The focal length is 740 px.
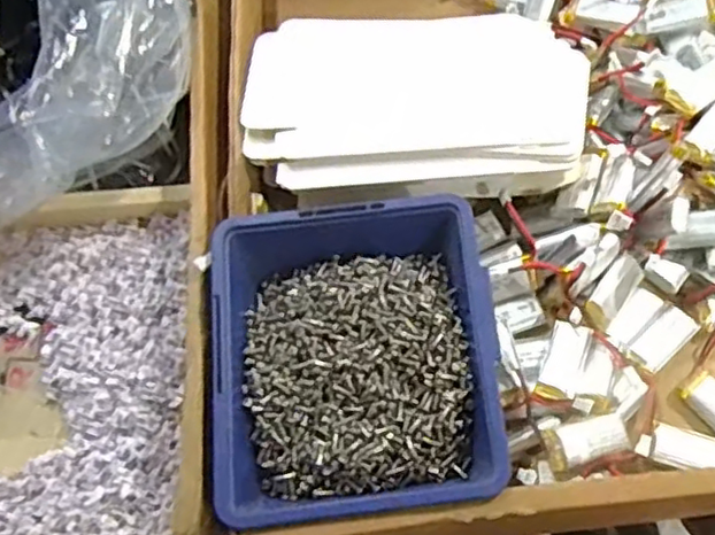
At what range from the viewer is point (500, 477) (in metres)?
0.298

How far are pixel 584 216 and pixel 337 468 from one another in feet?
0.580

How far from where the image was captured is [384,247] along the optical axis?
368 millimetres

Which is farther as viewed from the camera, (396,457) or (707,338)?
(707,338)

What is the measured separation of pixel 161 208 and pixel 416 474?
0.677 ft

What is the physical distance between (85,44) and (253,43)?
0.303 ft

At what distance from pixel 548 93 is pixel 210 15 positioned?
0.661 feet

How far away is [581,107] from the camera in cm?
36.7

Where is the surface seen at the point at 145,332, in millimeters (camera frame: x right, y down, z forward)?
(-104, 33, 391)

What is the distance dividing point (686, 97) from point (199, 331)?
0.907 ft

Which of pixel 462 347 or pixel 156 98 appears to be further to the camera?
pixel 156 98

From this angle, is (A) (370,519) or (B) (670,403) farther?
(B) (670,403)

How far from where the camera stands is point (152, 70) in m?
0.391

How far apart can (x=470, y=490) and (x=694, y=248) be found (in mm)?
183

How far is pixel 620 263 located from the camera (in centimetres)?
36.9

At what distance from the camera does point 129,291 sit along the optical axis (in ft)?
1.321

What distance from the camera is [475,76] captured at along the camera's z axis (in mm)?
391

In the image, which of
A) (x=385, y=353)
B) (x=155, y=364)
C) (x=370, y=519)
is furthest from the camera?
(x=155, y=364)

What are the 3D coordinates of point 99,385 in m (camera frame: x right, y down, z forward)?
(-0.123, 0.059, 0.382)

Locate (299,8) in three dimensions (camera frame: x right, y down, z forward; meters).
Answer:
(-0.035, -0.173, 0.507)

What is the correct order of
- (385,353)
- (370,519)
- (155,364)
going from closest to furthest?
(370,519), (385,353), (155,364)

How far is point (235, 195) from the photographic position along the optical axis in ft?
1.273

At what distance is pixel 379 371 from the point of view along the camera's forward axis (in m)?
0.332
